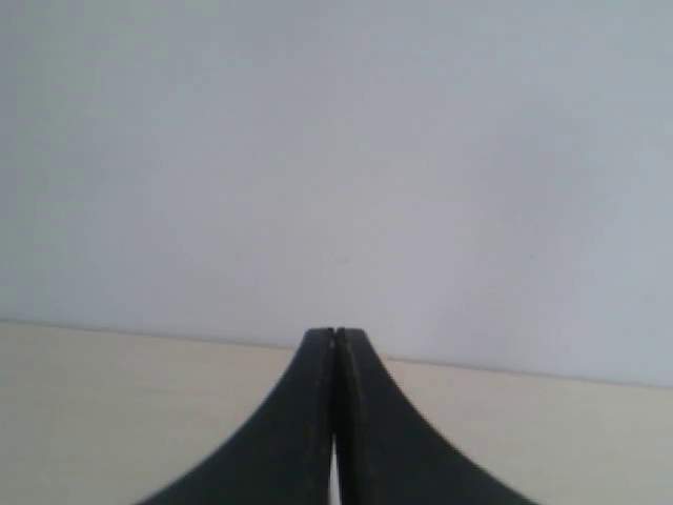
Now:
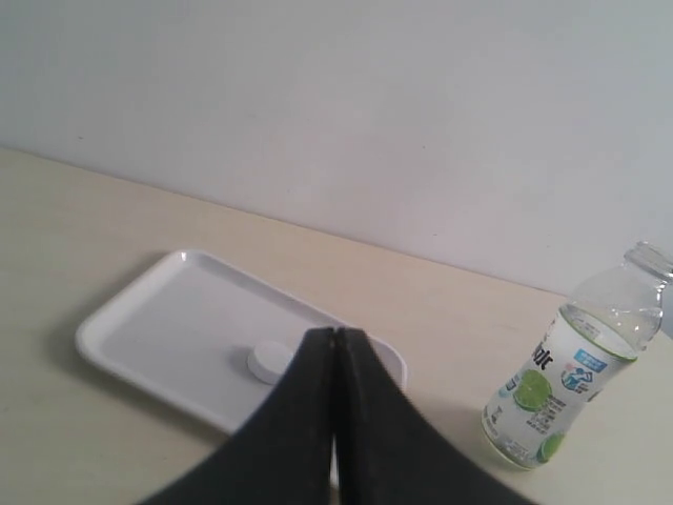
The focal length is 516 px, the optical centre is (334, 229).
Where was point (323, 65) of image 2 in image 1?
[404, 203]
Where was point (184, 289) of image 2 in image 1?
hidden
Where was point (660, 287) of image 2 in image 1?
out of view
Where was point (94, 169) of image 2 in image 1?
[203, 338]
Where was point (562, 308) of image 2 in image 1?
out of view
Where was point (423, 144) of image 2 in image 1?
[526, 258]
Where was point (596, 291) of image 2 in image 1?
out of view
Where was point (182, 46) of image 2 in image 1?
[268, 214]
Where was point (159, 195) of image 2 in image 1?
[264, 354]
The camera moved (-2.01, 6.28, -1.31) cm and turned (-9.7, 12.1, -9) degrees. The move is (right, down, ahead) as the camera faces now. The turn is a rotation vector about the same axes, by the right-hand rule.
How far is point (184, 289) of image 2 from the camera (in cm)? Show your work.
Match in image 1: hidden, so can't triangulate
Estimated depth ≈ 48.5 cm
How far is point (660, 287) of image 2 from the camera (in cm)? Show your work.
Match in image 1: out of view, so can't triangulate
Estimated depth ≈ 40.0 cm
